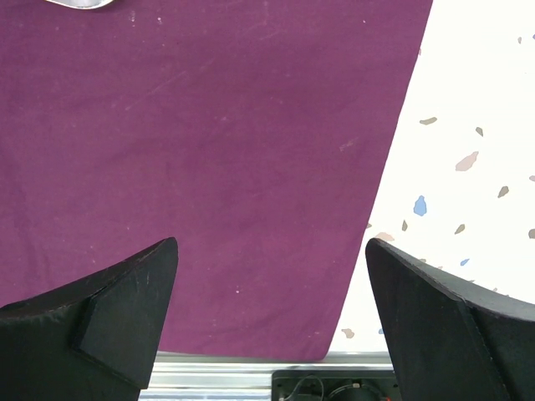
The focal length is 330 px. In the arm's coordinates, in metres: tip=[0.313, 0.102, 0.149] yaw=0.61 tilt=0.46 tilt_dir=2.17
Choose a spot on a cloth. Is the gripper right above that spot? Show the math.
Cloth: at (227, 127)
Going straight down, the gripper lands at: (272, 160)
Offset right in the picture ≈ -0.035 m
Offset up in the picture ≈ 0.028 m
Picture right, in the arm's axes = (cos(yaw), sin(yaw)) = (cos(0.61), sin(0.61)) = (0.820, 0.573)
Picture up, in the arm's axes = (-sin(yaw), cos(yaw)) = (-0.573, 0.820)
Move = offset right · picture right + offset up · picture up = -0.035 · (0.820, 0.573) + 0.028 · (-0.573, 0.820) = (-0.045, 0.003) m
Target = tip + move = (0.313, 0.102) + (-0.045, 0.003) = (0.268, 0.105) m
Distance to move = √((-0.045)² + 0.003²) = 0.045 m
Lined up (within 0.02 m)? 0.045 ≥ 0.02, so no
